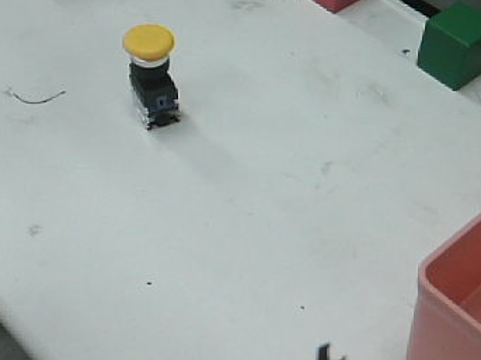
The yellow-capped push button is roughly 3.6 cm across.
